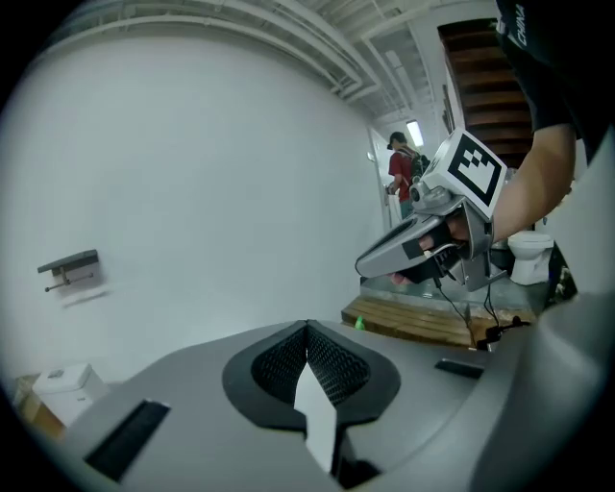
From the lens, point <404, 145> is about 1.23 meters away.
The image puts point <408, 126> at a depth of 1.86 meters.
Ranking point <349, 189> and point <432, 212> by depth, the farther comes out as point <349, 189>.
Of point <210, 234> and point <371, 126>, the camera is closer to point <210, 234>.
